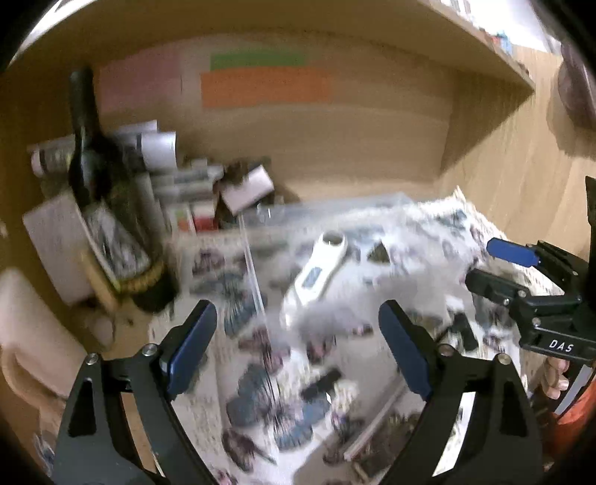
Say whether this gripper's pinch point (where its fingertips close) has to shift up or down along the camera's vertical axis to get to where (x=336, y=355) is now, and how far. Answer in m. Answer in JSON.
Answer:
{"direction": "down", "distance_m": 0.081}

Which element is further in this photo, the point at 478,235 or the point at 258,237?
the point at 478,235

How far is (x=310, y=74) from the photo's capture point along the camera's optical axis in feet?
0.973

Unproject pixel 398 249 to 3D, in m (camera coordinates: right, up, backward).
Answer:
(0.163, -0.013, -0.347)

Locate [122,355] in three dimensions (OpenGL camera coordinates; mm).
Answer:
(-210, -138, -188)

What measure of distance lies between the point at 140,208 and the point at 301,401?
249 mm

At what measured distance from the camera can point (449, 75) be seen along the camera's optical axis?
32.5 cm

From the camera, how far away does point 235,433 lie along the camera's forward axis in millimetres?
139

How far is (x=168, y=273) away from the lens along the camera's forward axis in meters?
0.254

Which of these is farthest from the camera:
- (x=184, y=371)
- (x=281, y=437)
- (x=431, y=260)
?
(x=431, y=260)

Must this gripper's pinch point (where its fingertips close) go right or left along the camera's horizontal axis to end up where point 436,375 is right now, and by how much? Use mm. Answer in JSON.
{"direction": "right", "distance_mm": 48}

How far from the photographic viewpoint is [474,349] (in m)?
0.193

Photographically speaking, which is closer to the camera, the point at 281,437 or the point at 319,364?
the point at 281,437

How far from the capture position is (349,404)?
0.167m

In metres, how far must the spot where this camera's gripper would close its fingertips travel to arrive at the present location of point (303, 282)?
0.131

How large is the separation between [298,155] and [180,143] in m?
0.202

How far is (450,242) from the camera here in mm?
358

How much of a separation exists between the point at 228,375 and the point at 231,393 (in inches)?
0.74

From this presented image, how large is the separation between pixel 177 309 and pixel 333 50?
44.4cm

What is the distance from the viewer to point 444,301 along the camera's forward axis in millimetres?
257

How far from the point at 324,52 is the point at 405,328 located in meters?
0.390

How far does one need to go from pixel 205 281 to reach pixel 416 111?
497 mm

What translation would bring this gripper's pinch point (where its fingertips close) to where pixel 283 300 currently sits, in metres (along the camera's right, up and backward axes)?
(-0.015, -0.030, -0.113)

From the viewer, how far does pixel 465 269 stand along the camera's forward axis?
30.4cm

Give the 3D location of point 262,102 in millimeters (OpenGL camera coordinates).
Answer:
(-55, 216, -308)

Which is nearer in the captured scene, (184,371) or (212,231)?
(184,371)

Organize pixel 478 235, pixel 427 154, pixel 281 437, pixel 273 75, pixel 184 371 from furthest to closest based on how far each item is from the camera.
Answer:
1. pixel 427 154
2. pixel 478 235
3. pixel 273 75
4. pixel 281 437
5. pixel 184 371
